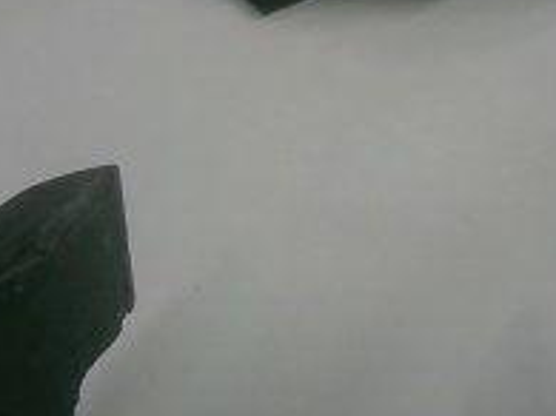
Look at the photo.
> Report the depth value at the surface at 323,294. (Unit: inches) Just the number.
7.1
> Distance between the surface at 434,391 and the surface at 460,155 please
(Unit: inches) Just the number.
3.6
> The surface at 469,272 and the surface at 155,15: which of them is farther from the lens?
surface at 155,15
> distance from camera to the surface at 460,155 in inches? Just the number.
8.5
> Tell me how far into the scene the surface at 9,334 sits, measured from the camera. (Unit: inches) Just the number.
2.8
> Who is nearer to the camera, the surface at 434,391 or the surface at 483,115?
surface at 434,391
